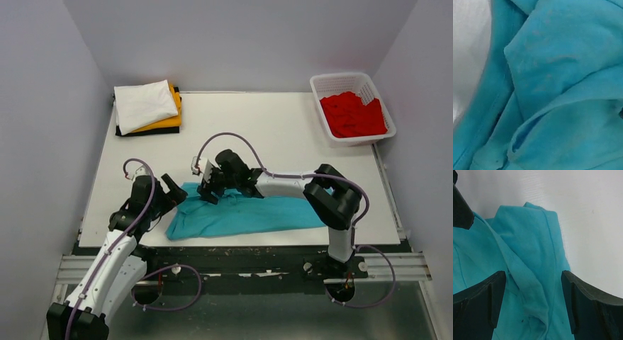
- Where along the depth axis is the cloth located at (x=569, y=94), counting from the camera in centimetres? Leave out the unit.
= 19.7
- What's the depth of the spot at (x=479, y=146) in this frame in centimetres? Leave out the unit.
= 21.0
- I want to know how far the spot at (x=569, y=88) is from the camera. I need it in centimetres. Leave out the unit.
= 20.5
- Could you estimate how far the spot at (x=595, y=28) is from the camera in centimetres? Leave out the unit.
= 20.7
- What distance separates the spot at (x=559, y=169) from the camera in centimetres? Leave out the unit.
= 23.2
